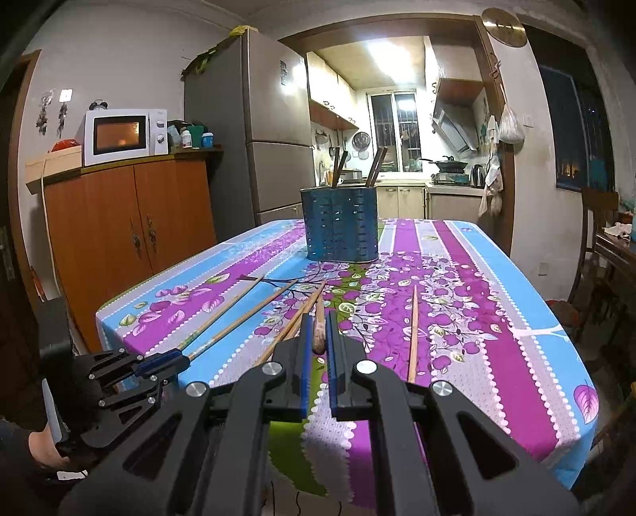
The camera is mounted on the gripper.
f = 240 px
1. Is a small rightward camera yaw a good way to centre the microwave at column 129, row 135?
No
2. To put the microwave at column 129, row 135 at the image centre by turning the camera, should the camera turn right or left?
Left
